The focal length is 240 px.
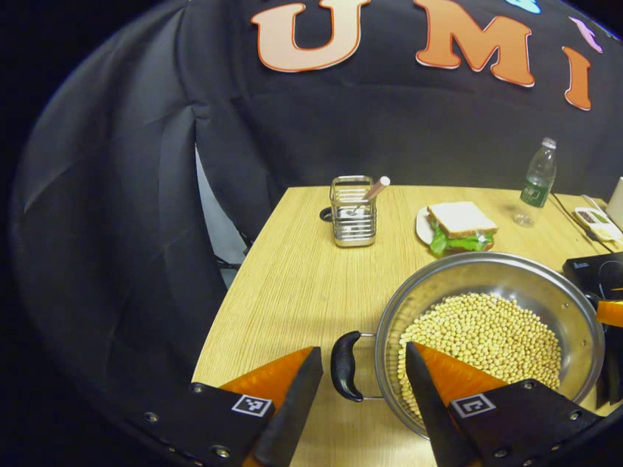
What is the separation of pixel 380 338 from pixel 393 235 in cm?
26.7

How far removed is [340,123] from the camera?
0.566 meters

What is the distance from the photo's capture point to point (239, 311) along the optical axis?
0.302m

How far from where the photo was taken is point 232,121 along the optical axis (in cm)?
58.5

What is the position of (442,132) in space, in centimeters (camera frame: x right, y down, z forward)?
(33.5, -31.3, 50.3)

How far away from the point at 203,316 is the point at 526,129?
115.3 cm

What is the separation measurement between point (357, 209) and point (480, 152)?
464 mm

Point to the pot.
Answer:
[500,273]

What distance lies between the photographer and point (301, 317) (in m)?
0.287

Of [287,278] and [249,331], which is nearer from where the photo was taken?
[249,331]

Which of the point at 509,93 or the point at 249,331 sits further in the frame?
the point at 509,93

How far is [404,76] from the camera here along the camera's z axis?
43.0 centimetres

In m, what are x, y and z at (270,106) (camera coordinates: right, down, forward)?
(-0.133, -0.395, 0.564)

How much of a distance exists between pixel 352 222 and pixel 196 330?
610mm

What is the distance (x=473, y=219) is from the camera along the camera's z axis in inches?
13.39

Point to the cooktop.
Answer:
(606,273)

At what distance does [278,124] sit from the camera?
1.972 feet

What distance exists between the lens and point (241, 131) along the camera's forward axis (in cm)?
61.3

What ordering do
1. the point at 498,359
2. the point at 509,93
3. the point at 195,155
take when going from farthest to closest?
1. the point at 195,155
2. the point at 509,93
3. the point at 498,359
